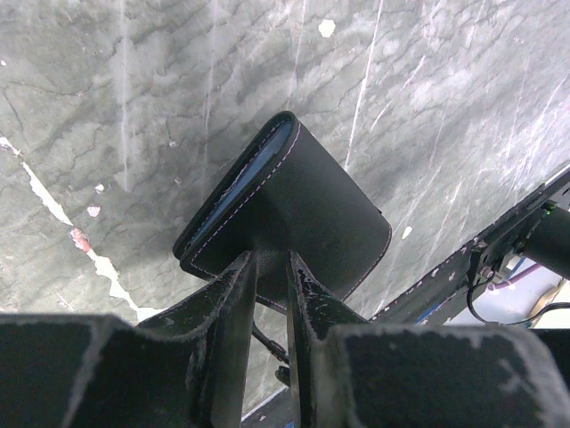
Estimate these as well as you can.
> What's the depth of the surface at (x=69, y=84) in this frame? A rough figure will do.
From the lens, the surface at (x=69, y=84) is about 10 centimeters away.
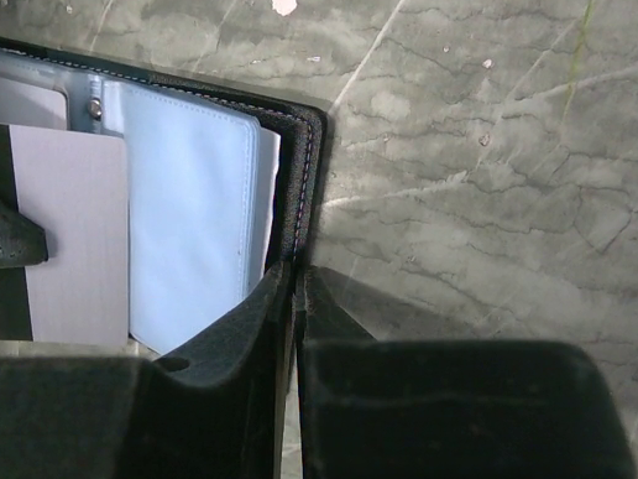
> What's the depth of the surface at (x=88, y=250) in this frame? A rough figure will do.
From the lens, the surface at (x=88, y=250) is about 17 centimeters away.
